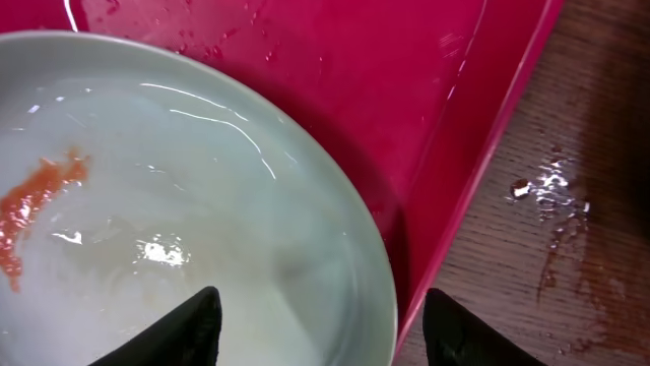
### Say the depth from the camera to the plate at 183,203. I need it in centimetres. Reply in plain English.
Depth: 11.4cm.

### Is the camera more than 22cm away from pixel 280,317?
no

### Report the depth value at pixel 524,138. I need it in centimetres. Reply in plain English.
Maybe 11.3cm.

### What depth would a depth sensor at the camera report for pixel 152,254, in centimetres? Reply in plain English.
Looks like 12.0cm.

